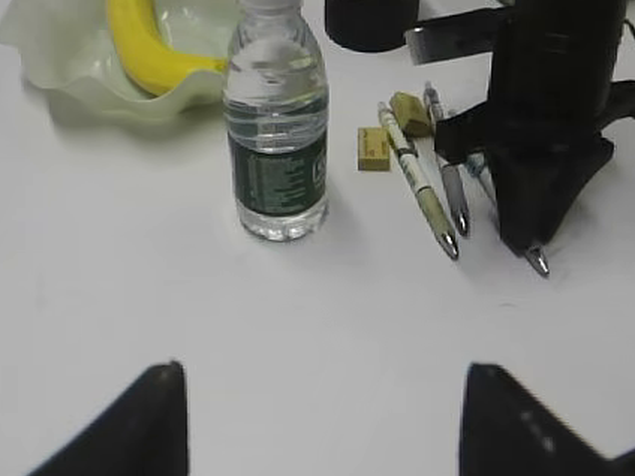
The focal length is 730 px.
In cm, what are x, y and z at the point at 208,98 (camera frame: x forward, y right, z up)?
(51.2, -7.6, 9.8)

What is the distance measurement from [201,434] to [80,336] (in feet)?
0.31

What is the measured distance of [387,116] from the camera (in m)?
0.52

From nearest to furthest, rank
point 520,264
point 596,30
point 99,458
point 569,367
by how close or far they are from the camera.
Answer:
1. point 99,458
2. point 596,30
3. point 569,367
4. point 520,264

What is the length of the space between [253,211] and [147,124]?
13.9 centimetres

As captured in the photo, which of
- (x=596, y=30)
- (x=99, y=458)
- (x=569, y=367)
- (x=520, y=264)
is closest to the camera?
(x=99, y=458)

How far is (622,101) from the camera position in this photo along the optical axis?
409mm

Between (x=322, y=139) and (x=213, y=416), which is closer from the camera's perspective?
(x=213, y=416)

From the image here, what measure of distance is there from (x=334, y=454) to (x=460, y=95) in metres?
0.30

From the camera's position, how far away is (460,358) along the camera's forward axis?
1.319 feet

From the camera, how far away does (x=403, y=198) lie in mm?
479

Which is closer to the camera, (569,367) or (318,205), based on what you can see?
(569,367)

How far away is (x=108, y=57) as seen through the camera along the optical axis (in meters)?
0.57

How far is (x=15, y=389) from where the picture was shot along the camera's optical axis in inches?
15.28

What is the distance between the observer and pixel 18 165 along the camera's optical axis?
0.50 metres

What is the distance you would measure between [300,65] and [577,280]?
20.8cm

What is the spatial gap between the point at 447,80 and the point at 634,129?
13.7 centimetres

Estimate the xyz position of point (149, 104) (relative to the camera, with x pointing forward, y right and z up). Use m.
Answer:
(0.490, -0.113, 0.090)

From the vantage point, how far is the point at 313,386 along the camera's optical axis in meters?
0.39

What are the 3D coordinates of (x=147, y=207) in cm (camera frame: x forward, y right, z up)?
(47.3, -11.0, 2.0)

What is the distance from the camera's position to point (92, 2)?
58.1 centimetres

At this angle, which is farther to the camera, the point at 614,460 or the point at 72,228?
the point at 72,228

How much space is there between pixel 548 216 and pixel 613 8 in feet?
0.40
